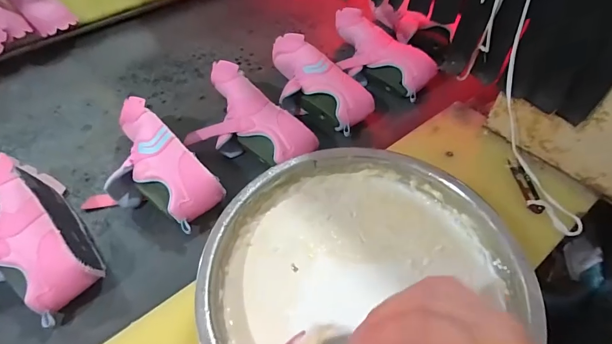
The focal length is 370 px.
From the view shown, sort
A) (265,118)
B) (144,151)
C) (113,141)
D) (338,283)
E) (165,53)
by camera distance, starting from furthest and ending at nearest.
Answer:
(165,53) > (113,141) > (265,118) > (144,151) > (338,283)

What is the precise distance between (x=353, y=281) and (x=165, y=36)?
0.787 meters

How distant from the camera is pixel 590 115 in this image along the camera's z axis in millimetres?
518

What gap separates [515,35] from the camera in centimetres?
51.1

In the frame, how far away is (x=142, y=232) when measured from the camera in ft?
1.880

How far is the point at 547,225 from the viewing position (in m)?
0.525

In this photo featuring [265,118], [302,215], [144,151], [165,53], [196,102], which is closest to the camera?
[302,215]

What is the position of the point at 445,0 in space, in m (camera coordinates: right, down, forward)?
(0.214, -0.264, 0.569)

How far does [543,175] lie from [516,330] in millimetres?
476

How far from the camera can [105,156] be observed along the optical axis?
678 millimetres

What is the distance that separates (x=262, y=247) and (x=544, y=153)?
0.482 meters

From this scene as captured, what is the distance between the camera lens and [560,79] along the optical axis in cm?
51.1

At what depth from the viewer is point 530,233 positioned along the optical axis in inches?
20.66

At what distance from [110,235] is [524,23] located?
26.51 inches

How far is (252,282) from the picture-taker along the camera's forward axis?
414mm

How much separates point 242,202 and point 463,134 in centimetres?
42.3

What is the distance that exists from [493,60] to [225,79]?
456 mm

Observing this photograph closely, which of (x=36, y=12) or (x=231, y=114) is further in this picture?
(x=36, y=12)

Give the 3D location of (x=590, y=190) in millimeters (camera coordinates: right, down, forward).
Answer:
(437, 28, 569)

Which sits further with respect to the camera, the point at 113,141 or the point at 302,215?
the point at 113,141

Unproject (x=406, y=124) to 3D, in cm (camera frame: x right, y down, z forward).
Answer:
(19.4, -9.1, 71.5)

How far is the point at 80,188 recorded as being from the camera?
2.075 ft
